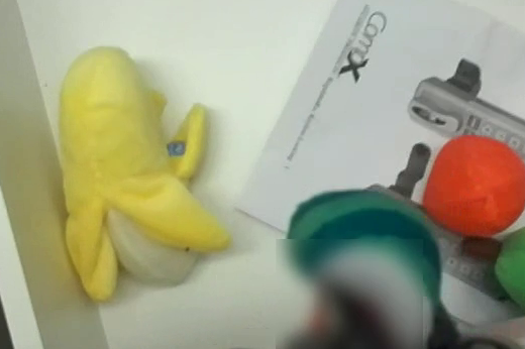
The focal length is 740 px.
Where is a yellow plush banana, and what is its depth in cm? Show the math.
Location: (123, 175)
Endpoints: (64, 181), (201, 154)
Span in pixels = √((201 - 64)² + (181 - 154)²) = 140 px
Real span ≈ 7.1 cm
Distance from the camera = focal length × real span / span in pixels = 740 × 7.1 / 140 = 37.5 cm
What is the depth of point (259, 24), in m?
0.40
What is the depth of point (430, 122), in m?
0.39
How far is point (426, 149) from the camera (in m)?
0.39
